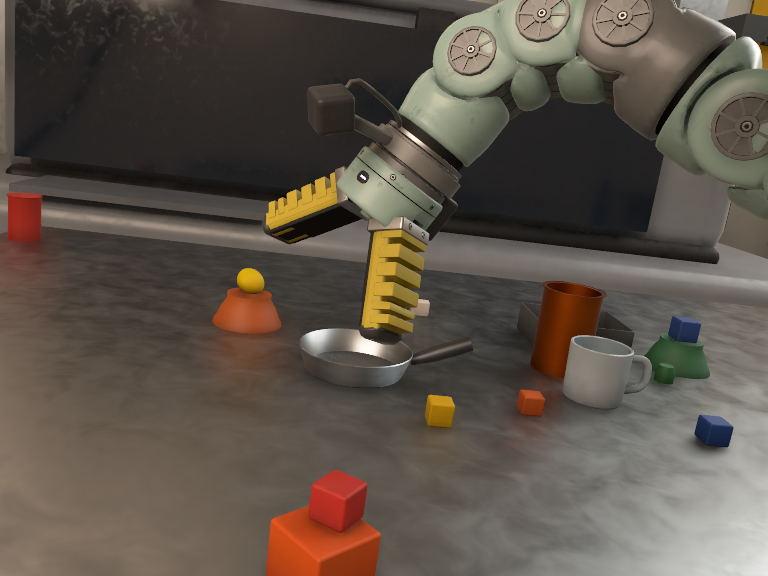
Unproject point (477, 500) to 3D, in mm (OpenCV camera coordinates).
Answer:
(91, 207, 675)

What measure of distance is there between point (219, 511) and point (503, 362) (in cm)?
60.1

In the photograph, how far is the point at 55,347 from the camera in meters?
0.92

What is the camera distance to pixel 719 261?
2267 millimetres

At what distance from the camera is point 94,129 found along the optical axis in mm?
1925

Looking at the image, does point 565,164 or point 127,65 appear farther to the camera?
point 565,164

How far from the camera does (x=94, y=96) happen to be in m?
1.90

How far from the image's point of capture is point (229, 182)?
205.9 cm

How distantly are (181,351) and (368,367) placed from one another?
270 mm

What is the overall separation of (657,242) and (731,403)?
1.22 metres

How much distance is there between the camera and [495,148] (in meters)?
2.01

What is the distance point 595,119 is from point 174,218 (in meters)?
1.22

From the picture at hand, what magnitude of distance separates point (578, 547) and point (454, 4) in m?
1.76

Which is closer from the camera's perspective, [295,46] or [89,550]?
[89,550]

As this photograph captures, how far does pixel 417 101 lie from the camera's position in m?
0.46

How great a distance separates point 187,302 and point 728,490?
0.86 m

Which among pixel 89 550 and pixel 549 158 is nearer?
pixel 89 550

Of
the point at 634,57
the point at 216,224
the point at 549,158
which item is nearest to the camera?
the point at 634,57

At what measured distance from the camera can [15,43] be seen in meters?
1.86

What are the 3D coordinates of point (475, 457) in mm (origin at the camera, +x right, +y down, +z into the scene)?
(101, 186, 763)

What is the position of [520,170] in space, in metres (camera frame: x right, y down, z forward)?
(0.399, -0.343, 2.027)

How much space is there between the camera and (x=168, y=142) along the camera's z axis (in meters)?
1.95

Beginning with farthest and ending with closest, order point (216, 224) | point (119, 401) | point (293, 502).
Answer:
point (216, 224) > point (119, 401) > point (293, 502)
